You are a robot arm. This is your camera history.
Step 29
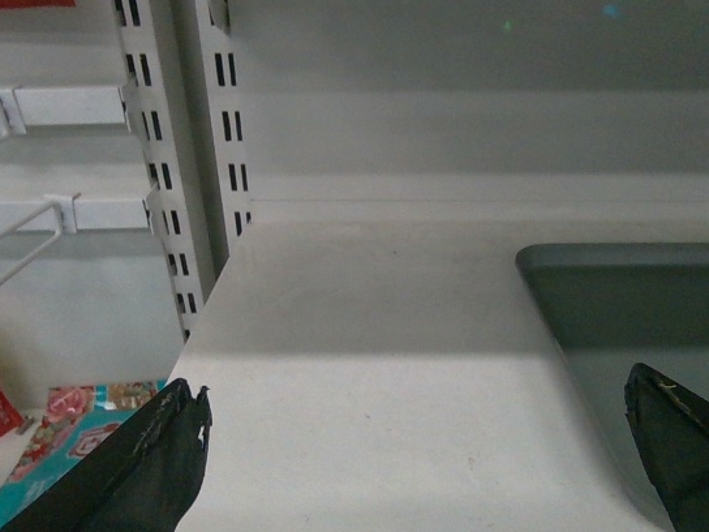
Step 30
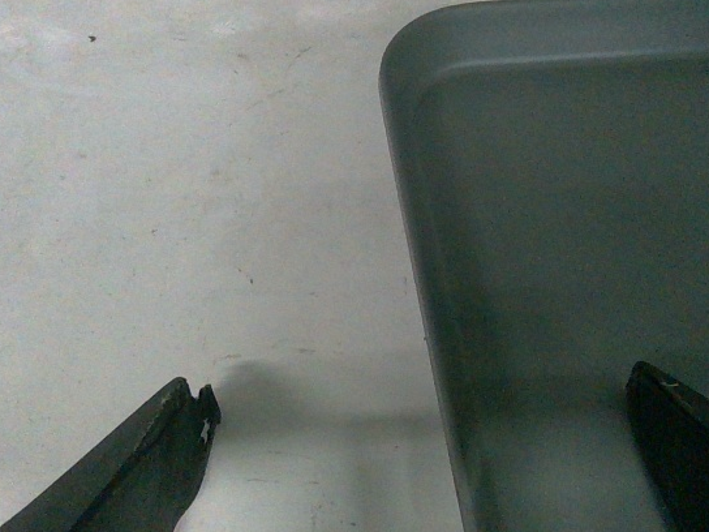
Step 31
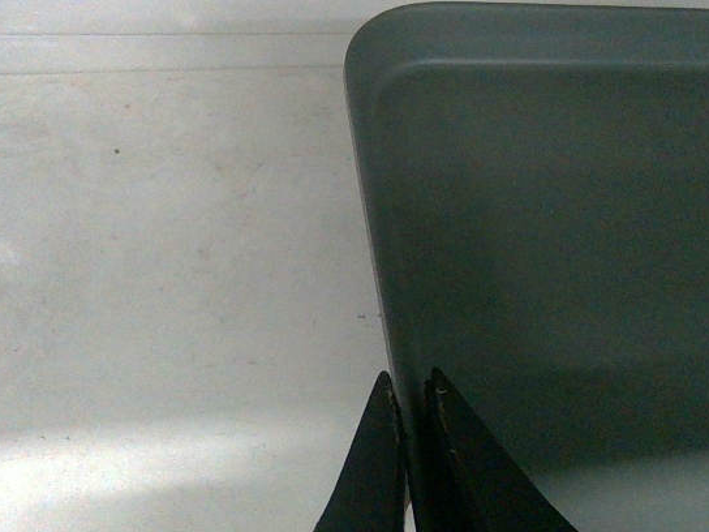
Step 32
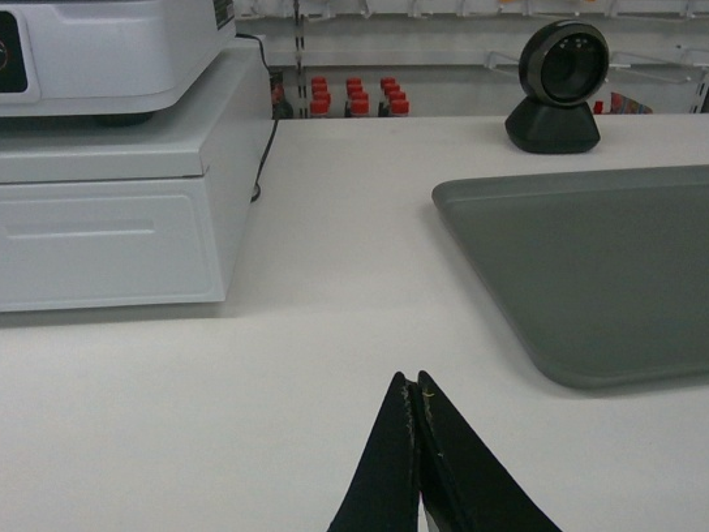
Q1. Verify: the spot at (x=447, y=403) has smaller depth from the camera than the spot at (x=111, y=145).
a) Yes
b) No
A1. a

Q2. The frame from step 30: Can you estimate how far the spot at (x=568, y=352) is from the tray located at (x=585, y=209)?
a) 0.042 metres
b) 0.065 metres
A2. a

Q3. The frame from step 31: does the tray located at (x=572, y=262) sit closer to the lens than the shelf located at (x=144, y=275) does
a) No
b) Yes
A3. b

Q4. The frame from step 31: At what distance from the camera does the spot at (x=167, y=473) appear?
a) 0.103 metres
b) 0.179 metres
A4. b

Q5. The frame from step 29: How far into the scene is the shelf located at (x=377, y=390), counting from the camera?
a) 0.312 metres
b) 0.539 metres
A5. a

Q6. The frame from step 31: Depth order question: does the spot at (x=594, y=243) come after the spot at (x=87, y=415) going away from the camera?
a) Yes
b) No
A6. b

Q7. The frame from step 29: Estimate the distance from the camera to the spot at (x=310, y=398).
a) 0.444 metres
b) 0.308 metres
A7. b

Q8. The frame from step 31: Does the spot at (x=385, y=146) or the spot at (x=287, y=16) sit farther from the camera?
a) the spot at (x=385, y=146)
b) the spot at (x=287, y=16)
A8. b

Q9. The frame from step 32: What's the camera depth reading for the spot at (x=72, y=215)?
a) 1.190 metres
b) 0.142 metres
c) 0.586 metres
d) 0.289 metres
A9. d

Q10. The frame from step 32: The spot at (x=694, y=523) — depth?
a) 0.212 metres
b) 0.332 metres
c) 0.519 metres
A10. a

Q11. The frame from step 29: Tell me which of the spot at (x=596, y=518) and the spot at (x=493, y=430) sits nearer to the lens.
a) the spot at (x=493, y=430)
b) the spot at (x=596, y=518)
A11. b

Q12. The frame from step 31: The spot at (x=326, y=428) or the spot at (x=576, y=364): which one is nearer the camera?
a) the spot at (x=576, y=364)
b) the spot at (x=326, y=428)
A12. a

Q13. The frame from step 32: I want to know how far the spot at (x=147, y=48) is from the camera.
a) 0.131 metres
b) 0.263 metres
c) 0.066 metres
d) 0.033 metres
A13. b

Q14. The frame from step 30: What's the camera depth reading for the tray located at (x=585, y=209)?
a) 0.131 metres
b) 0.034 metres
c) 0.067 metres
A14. a

